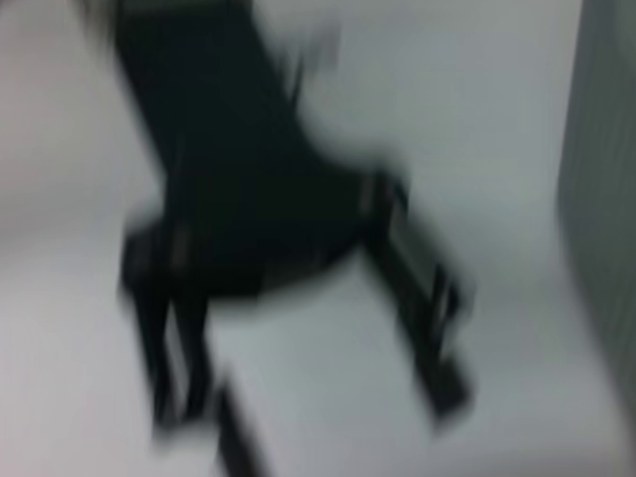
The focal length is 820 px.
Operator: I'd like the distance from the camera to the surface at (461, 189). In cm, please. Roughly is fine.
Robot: 46 cm
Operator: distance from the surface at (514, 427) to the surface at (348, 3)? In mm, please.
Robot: 329 mm
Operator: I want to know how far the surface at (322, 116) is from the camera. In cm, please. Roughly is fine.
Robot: 51 cm
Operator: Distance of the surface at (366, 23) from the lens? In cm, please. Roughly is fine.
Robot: 56 cm
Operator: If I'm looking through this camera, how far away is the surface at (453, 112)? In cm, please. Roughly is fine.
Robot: 50 cm
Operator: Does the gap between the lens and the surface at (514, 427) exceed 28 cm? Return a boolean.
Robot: true
